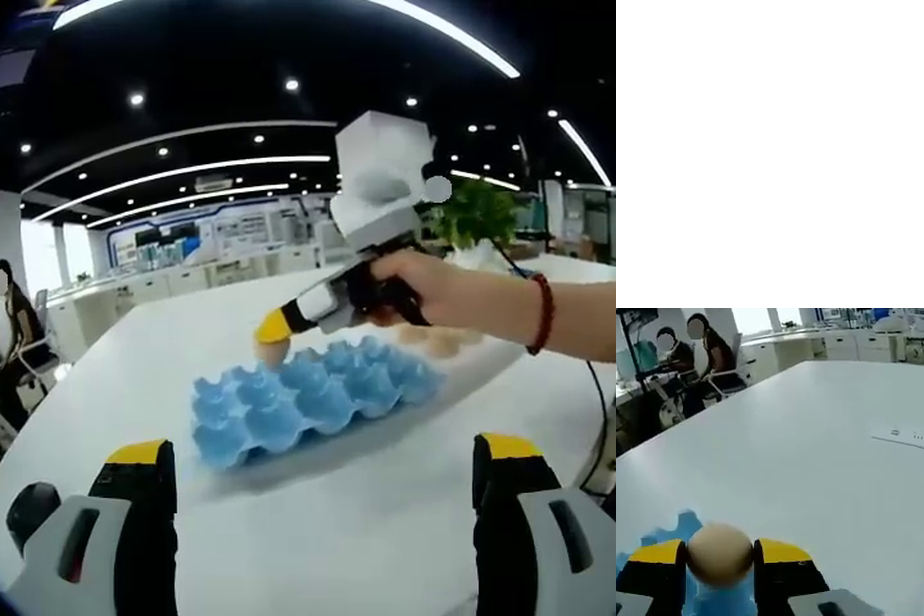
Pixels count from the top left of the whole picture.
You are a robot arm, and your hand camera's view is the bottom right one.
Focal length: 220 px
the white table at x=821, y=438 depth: 35.1 centimetres
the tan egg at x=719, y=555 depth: 10.2 centimetres
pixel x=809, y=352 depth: 324.4 centimetres
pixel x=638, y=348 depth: 124.2 centimetres
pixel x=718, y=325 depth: 352.8 centimetres
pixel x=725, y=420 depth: 49.2 centimetres
